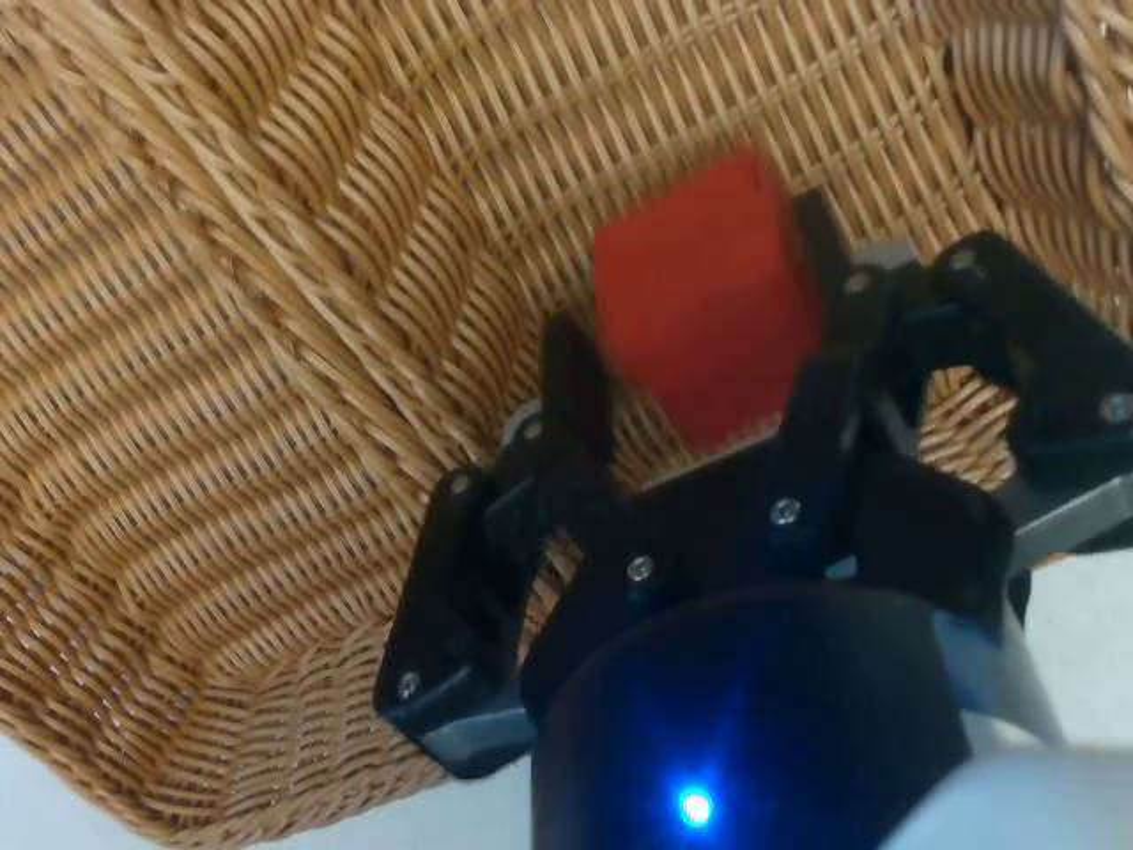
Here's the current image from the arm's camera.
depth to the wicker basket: 26 cm
